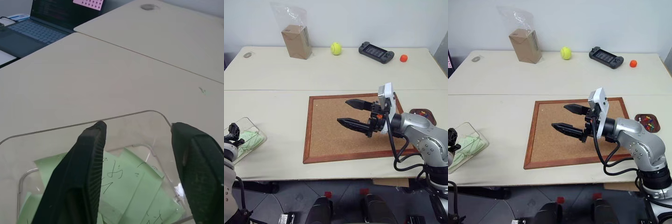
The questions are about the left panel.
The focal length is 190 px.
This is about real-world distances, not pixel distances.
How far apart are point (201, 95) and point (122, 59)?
0.176m

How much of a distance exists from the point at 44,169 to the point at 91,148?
0.145 m

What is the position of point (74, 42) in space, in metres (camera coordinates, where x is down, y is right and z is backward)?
(-0.163, -0.086, -0.435)

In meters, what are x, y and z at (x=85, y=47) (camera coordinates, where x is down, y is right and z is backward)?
(-0.146, -0.060, -0.419)

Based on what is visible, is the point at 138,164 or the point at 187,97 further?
the point at 187,97

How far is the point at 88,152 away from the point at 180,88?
0.964 ft

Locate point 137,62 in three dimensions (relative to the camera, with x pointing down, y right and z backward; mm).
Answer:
(-103, 54, -383)

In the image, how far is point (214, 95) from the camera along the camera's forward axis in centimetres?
31.8

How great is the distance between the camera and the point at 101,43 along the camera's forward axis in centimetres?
43.9

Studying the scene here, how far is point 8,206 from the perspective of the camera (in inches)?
6.79

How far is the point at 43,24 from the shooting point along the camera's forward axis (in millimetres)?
768

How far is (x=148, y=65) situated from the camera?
1.240 feet

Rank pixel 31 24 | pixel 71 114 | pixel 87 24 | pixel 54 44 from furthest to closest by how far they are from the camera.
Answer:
pixel 31 24, pixel 87 24, pixel 54 44, pixel 71 114

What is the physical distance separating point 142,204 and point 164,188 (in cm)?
3.6

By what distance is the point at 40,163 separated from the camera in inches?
7.83

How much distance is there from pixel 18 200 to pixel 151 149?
0.504ft

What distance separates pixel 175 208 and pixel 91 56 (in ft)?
1.049

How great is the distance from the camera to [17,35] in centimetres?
66.8

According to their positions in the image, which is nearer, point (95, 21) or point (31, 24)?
point (95, 21)

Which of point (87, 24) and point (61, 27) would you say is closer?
point (87, 24)

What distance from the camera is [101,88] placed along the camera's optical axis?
31.2 cm

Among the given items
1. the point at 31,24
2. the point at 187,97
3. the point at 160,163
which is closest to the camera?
the point at 160,163

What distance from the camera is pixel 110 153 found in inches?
8.37
